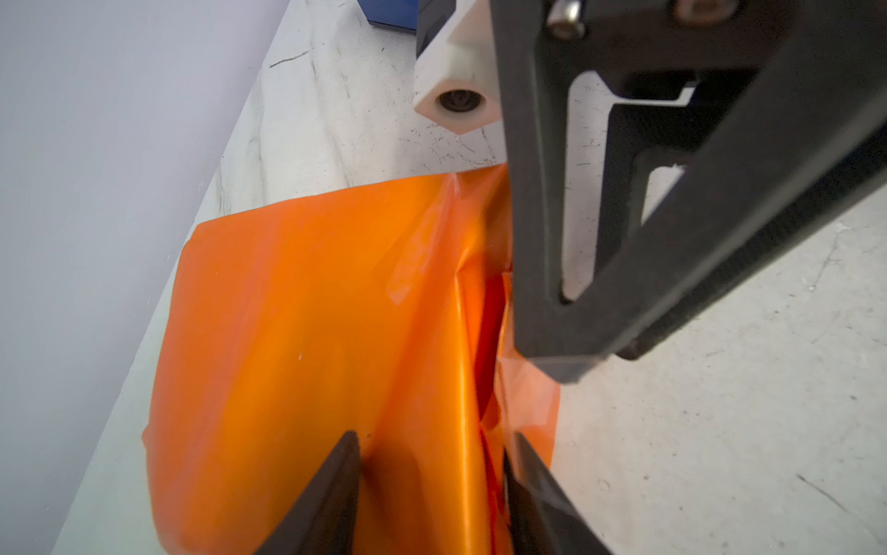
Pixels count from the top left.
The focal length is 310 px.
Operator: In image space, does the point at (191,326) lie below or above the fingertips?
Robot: In the photo, the point at (191,326) is above the fingertips.
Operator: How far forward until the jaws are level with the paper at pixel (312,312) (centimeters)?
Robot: Estimated 3.8 cm.
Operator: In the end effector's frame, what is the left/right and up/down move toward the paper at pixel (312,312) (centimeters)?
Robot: The gripper should go 4.7 cm to the left and 2.2 cm up.
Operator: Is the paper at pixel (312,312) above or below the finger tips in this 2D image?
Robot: In the 2D image, the paper at pixel (312,312) is above the finger tips.
